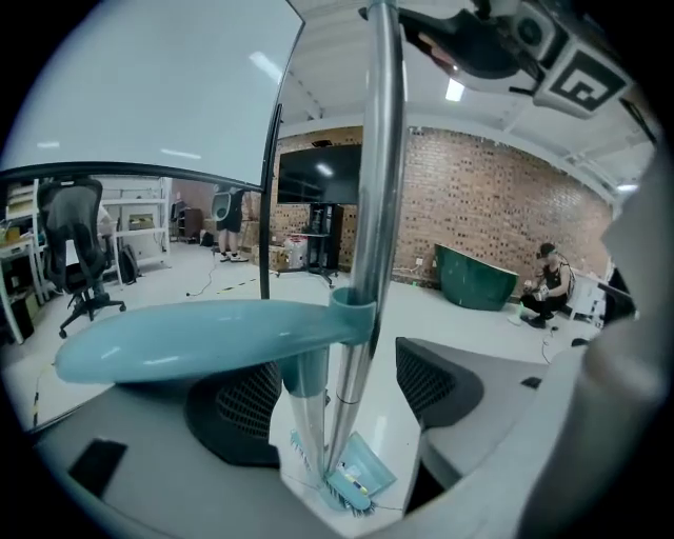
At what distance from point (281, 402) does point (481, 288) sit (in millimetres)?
2066

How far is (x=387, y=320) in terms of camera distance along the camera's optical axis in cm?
122.0

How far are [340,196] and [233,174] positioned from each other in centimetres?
146.7

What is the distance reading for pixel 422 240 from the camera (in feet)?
6.663

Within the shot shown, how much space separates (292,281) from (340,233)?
104.2cm

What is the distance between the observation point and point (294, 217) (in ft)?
8.658

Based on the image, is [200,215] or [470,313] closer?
[470,313]

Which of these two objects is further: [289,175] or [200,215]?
[200,215]

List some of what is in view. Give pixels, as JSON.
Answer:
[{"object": "silver broom pole", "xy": [376, 212]}, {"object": "teal dustpan handle", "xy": [199, 337]}]

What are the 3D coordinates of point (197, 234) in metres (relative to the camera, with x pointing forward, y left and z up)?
(3.516, 3.917, 0.873)

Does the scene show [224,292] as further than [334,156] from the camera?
No

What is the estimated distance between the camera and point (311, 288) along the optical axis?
1.712 meters

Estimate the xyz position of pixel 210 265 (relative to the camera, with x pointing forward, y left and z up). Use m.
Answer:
(2.019, 1.939, -0.005)

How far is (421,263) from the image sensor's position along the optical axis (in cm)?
208.9

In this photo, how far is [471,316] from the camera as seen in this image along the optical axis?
131.5 cm

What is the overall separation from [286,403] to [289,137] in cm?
345.3

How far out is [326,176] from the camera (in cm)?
167.1

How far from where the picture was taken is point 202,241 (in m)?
3.333
